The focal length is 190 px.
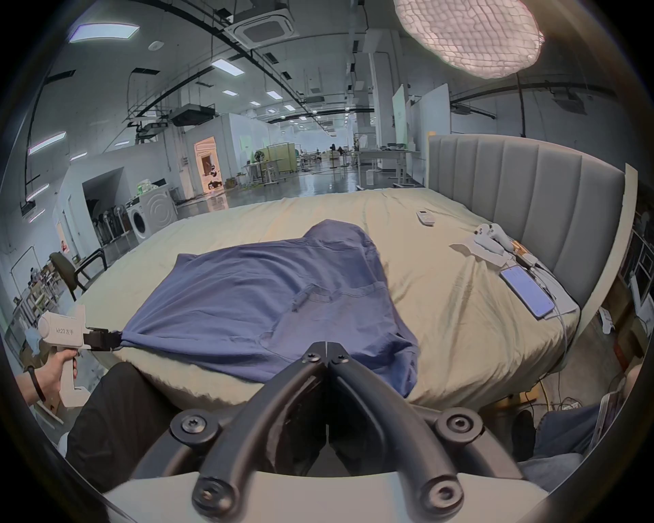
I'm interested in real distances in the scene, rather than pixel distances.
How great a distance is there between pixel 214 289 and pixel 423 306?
45.5cm

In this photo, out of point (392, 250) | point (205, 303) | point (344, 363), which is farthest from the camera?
point (392, 250)

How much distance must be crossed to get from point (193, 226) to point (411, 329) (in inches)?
47.37

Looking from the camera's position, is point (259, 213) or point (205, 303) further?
point (259, 213)

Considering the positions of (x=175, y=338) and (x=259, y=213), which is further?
(x=259, y=213)

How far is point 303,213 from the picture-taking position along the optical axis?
2.770ft

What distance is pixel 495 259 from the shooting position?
15.36 inches

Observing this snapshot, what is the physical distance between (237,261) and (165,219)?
2.794 metres

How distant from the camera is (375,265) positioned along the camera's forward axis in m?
0.412

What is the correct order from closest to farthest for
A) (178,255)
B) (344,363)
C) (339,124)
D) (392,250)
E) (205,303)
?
(344,363)
(205,303)
(392,250)
(178,255)
(339,124)

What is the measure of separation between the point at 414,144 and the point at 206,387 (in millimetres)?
4143

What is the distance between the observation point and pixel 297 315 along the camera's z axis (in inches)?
12.14

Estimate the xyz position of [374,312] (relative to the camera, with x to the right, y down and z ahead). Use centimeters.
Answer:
(7.8, 8.2, 30.2)

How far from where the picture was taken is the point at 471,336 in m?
0.240

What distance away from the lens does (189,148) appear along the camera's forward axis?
17.866 feet

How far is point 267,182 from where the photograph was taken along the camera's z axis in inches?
214.63

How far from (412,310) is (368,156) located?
10.505 ft

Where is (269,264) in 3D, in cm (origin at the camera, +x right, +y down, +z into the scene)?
(-14.8, 0.6, 48.2)

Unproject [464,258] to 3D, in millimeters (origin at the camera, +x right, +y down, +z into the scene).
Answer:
(356, -10, 423)

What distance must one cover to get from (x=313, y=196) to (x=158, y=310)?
38.08 inches

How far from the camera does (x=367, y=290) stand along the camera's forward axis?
1.151ft

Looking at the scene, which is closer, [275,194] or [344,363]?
[344,363]

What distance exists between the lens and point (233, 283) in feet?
1.404
